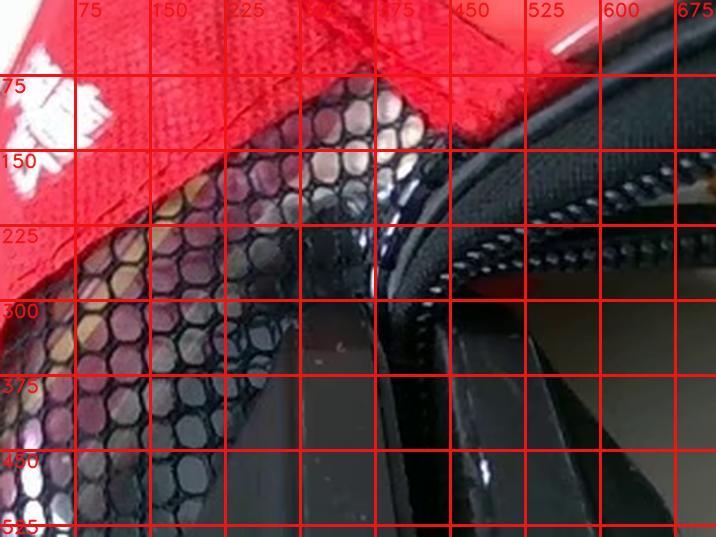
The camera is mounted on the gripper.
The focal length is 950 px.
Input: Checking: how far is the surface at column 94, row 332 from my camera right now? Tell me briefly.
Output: Somewhere near 10.0 centimeters.
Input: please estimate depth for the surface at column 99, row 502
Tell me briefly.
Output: 9.9 centimeters.
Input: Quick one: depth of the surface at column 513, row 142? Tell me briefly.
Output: 7.9 centimeters.
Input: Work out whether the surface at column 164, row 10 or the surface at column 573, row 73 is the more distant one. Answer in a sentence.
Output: The surface at column 164, row 10 is farther.
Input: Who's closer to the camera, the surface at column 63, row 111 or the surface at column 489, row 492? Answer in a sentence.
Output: I'd say the surface at column 489, row 492.
